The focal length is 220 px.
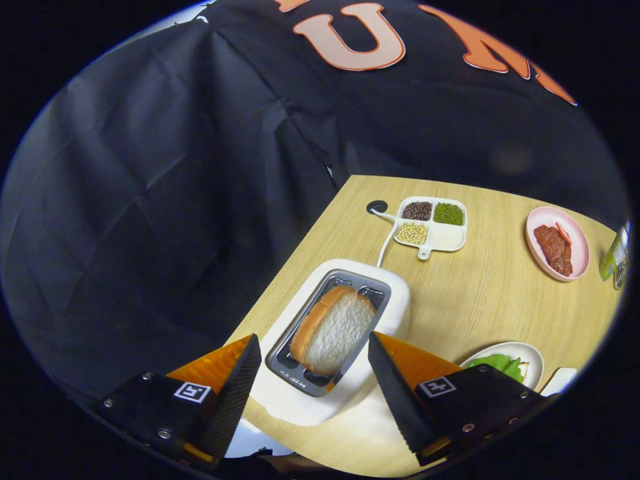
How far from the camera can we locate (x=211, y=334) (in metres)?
0.77

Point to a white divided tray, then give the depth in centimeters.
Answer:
(447, 238), 38.4 centimeters

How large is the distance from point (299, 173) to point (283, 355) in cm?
82.1

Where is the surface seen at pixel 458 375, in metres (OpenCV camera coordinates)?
(0.061, 0.066, 0.062)

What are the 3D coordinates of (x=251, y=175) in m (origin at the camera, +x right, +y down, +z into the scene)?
(-0.261, -0.287, 0.774)

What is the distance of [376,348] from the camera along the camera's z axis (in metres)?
0.12

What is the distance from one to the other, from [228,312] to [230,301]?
0.06 m

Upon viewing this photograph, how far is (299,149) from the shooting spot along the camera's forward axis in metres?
0.82

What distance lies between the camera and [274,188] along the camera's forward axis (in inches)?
33.31

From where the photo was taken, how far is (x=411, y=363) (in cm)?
8.9

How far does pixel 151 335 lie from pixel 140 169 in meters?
0.67

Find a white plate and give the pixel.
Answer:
(530, 356)

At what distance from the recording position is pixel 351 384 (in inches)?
5.89

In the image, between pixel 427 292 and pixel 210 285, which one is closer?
pixel 427 292

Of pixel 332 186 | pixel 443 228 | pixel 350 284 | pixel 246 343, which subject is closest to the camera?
pixel 246 343

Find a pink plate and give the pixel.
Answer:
(536, 231)

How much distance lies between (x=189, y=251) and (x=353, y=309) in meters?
0.67

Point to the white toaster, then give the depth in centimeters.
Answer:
[347,313], 17.8 centimeters

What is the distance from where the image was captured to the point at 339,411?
13.8 cm

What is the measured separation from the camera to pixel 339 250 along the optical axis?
1.607 ft

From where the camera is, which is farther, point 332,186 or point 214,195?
point 332,186

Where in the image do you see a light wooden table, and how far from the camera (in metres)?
(480, 300), 0.286 metres
